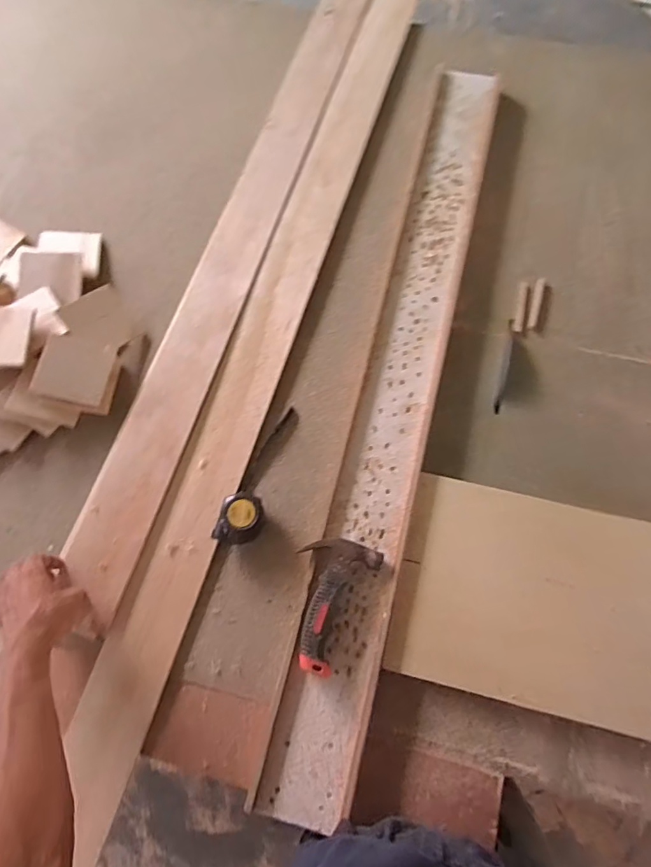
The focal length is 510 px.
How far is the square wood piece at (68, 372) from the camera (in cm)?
71.2
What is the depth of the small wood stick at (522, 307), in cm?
78.1
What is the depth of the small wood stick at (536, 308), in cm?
78.5
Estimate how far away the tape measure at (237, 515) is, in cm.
67.2
